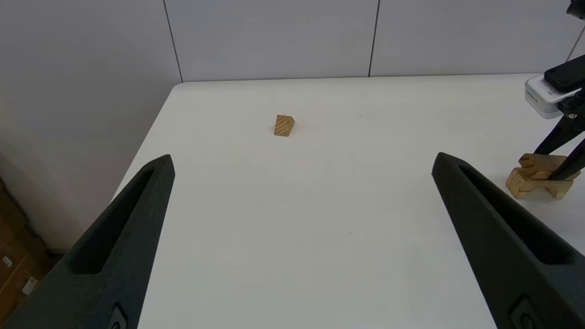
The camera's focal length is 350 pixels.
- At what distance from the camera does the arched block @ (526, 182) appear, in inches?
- roughly 17.2 inches
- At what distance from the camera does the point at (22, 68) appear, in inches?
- roughly 28.1 inches
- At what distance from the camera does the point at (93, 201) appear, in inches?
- roughly 38.0 inches
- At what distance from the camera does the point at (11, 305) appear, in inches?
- roughly 40.7 inches
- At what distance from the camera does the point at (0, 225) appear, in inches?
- roughly 39.0 inches
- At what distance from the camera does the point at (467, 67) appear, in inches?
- roughly 29.2 inches
